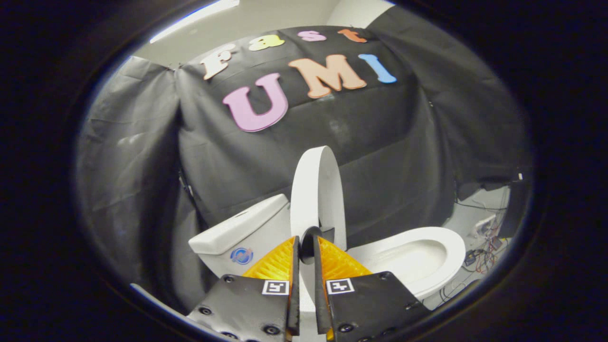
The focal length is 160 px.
**Question:** How far back from the lens is the spot at (351, 86)?
**Answer:** 64.5 centimeters

**Question:** Quick one: the spot at (288, 265) or the white tank, which is farther out from the camera? Don't guess: give "not visible" if it isn't shown.
**Answer:** the white tank

**Question:** what depth is the spot at (427, 122) at
**Answer:** 71.7 centimeters

